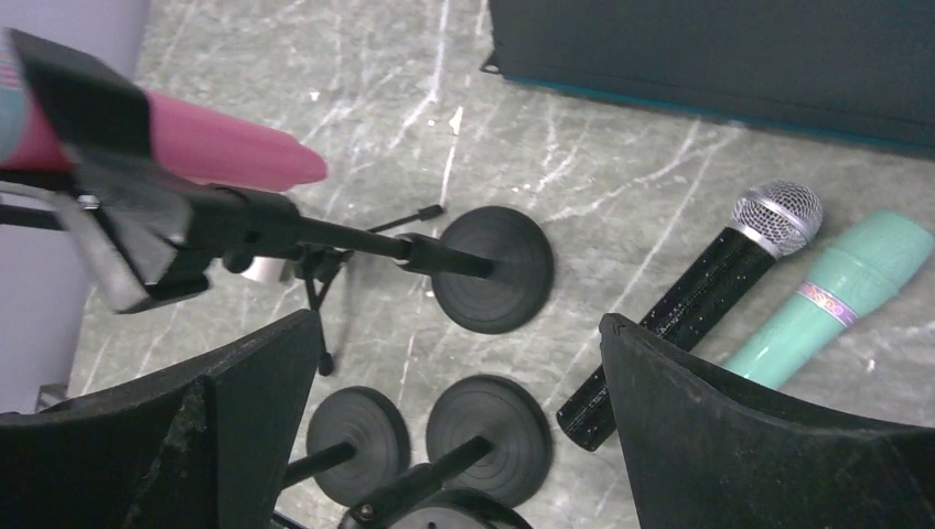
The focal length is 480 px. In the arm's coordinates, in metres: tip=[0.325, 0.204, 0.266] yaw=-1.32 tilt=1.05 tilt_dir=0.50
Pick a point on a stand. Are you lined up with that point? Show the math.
Stand: at (489, 434)
Where the gripper would land if it went straight down: (600, 324)
Offset right in the picture ~ -0.089 m
Offset up in the picture ~ -0.090 m
Picture right, in the arm's axes = (cos(yaw), sin(yaw)) = (cos(-1.32), sin(-1.32)) = (0.248, -0.969)
Picture up, in the arm's axes = (-sin(yaw), cos(yaw)) = (0.969, 0.248)
Move = offset right * picture right + offset up * picture up = -0.089 * (0.248, -0.969) + (-0.090) * (0.969, 0.248) = (-0.109, 0.064) m
New position = tip + move = (0.325, 0.204) + (-0.109, 0.064) = (0.216, 0.268) m
Distance to move = sqrt((-0.109)**2 + 0.064**2) = 0.126 m
Lined up (within 0.02 m)? 0.126 >= 0.02, so no
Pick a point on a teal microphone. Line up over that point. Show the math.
Teal microphone: at (871, 261)
Where the gripper would land if it went straight down: (600, 324)
Offset right in the picture ~ 0.174 m
Offset up in the picture ~ 0.039 m
Picture right, in the arm's axes = (cos(yaw), sin(yaw)) = (cos(-1.32), sin(-1.32)) = (0.248, -0.969)
Picture up, in the arm's axes = (-sin(yaw), cos(yaw)) = (0.969, 0.248)
Move = offset right * picture right + offset up * picture up = 0.174 * (0.248, -0.969) + 0.039 * (0.969, 0.248) = (0.081, -0.159) m
New position = tip + move = (0.325, 0.204) + (0.081, -0.159) = (0.406, 0.045) m
Distance to move = sqrt(0.081**2 + (-0.159)**2) = 0.178 m
Lined up before the move (within 0.02 m)? 0.178 >= 0.02, so no
